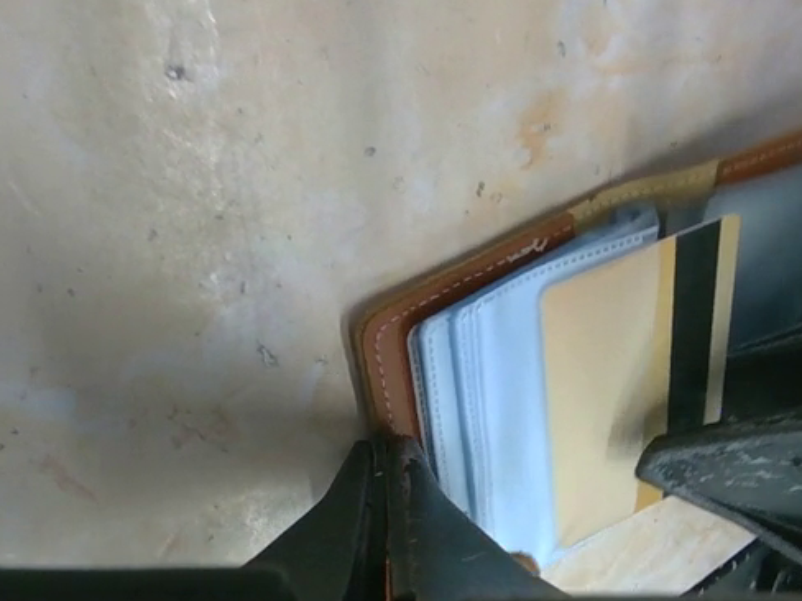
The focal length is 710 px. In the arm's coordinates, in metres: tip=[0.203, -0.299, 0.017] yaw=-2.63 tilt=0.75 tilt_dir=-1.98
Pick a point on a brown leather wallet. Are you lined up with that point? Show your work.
Brown leather wallet: pixel (387, 319)
Spot straight below the gripper: (371, 442)
Gap right in the picture ~ 0.000 m
Gap up in the picture ~ 0.030 m
Picture right, in the arm's axes = (cos(yaw), sin(yaw)) = (cos(-2.63), sin(-2.63)) = (-0.872, -0.490)
Picture up, in the arm's axes = (-sin(yaw), cos(yaw)) = (0.490, -0.872)
Move = gap right * picture right + gap up * picture up = 0.000 * (-0.872, -0.490) + 0.030 * (0.490, -0.872) = (0.015, -0.026) m
Goal = tip + move = (0.203, -0.299) + (0.015, -0.026) = (0.218, -0.325) m
Distance to move = sqrt(0.015**2 + (-0.026)**2) = 0.030 m
Lined up (within 0.02 m)? 0.030 >= 0.02, so no
